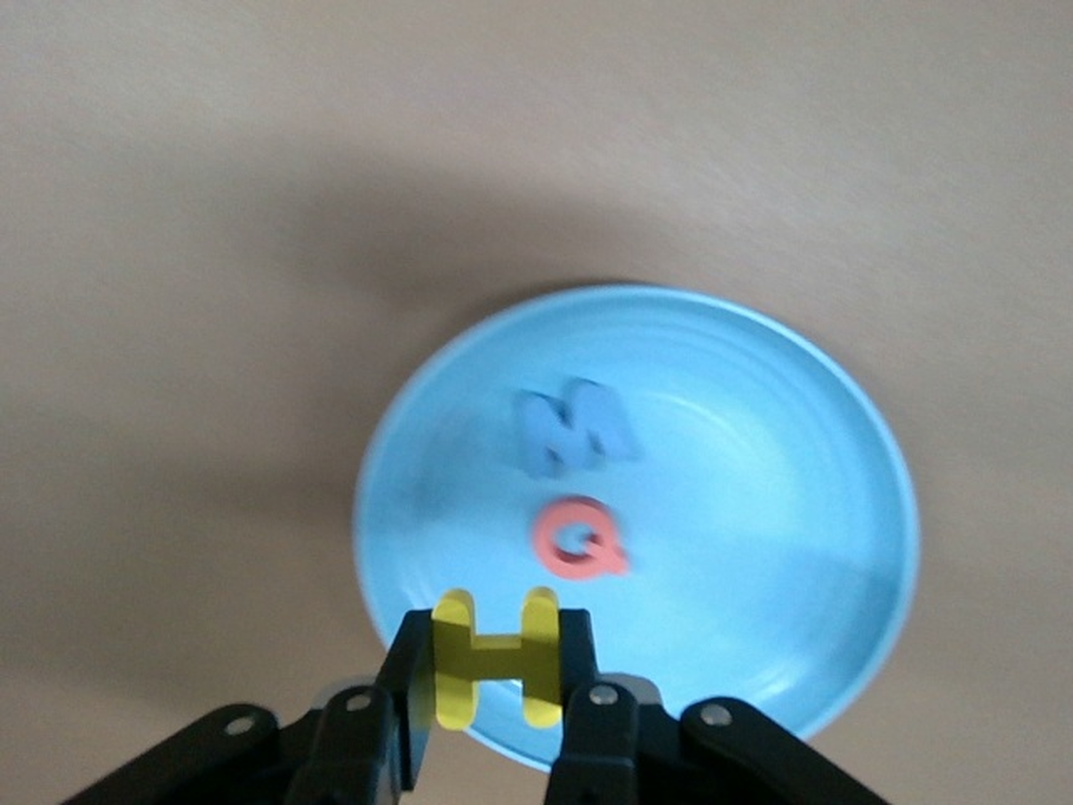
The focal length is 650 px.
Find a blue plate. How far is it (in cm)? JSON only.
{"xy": [673, 411], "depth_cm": 23.7}
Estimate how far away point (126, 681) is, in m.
0.299
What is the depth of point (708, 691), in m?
0.260
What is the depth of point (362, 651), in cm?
28.2
